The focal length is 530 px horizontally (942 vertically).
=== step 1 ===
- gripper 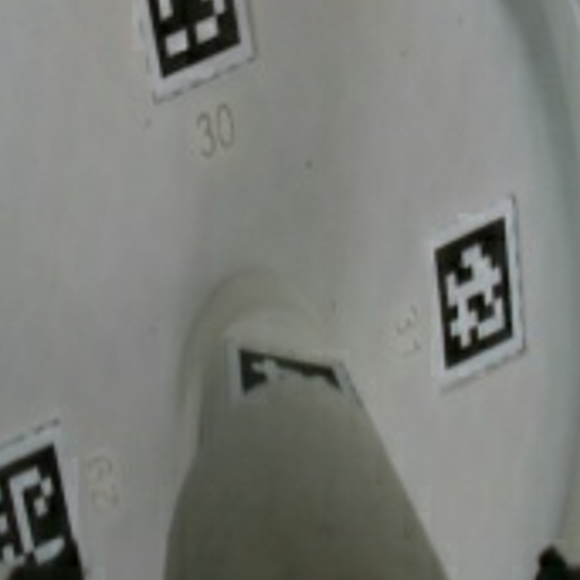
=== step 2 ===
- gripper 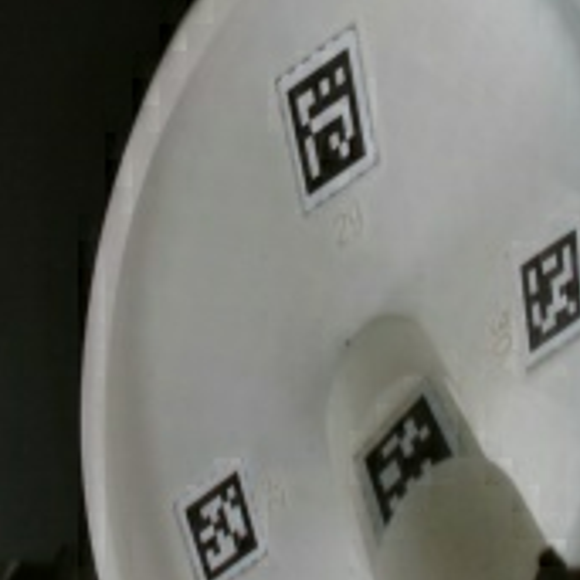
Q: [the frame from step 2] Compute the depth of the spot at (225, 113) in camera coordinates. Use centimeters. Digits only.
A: 16.4
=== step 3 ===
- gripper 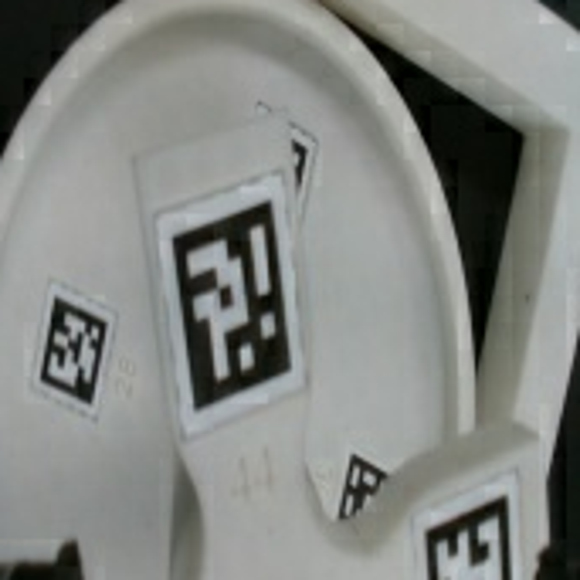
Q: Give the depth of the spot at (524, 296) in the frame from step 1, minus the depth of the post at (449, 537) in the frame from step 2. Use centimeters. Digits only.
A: 3.8
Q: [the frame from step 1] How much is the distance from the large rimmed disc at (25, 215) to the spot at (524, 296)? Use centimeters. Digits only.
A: 13.2
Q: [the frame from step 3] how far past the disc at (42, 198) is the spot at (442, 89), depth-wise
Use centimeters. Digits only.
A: 3.4
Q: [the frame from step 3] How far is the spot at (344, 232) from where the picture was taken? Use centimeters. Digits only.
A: 22.4
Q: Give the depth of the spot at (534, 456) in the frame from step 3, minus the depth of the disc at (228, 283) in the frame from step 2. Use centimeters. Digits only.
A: -5.3
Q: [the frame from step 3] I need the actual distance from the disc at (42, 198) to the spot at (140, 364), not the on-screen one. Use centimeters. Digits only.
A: 5.0
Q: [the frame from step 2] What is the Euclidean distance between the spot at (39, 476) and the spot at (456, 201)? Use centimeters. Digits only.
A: 14.9
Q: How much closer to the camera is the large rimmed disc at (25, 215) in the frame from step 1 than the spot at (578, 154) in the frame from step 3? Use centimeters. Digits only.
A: 8.8
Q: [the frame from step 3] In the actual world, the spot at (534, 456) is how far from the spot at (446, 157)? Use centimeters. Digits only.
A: 12.5
